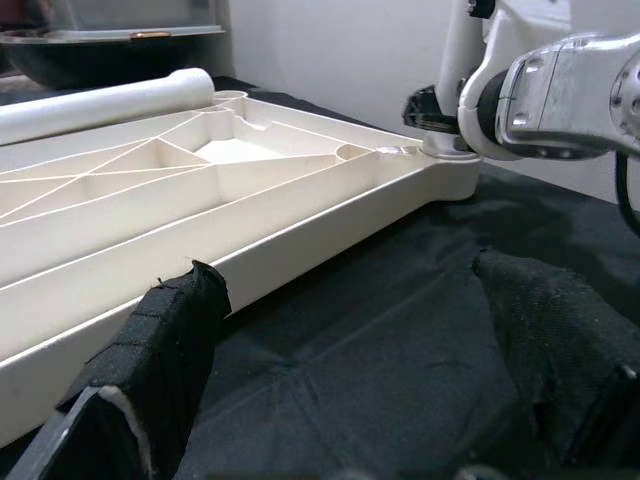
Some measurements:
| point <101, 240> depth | 267 millimetres |
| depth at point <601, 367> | 62 millimetres |
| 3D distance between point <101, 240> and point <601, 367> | 281 millimetres |
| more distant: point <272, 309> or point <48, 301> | Point <272, 309> |
